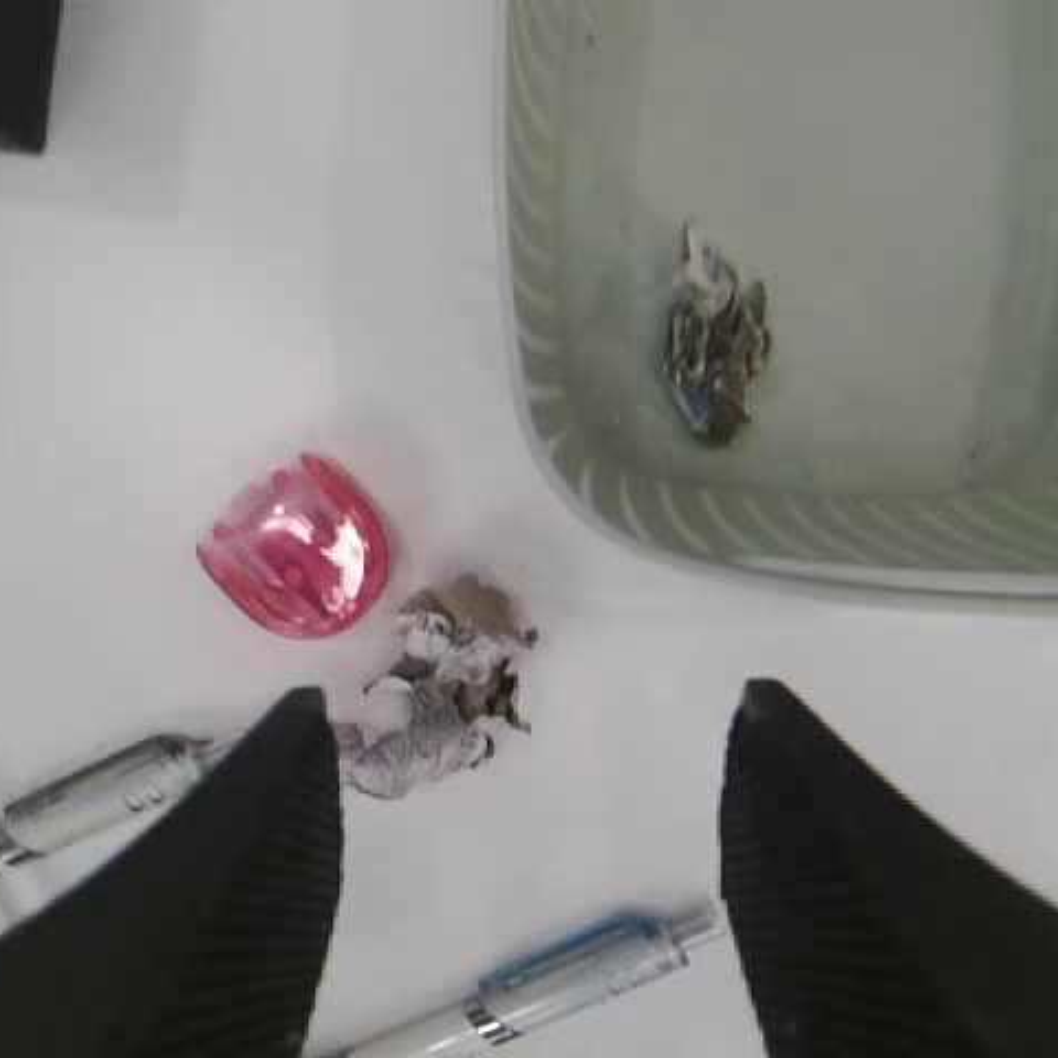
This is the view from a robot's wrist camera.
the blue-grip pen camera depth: 10 inches.
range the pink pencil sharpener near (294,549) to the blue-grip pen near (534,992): 5 inches.
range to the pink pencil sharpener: 10 inches.
